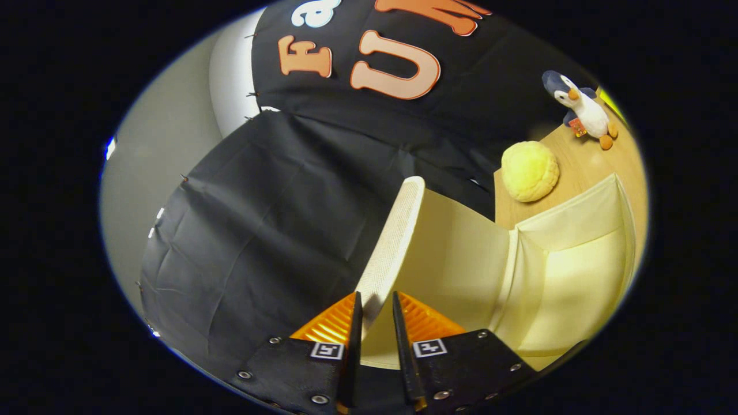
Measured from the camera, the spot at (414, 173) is 83.6 cm away.
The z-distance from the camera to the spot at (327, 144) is 90.0 cm.
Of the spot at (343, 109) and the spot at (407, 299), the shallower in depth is the spot at (407, 299).
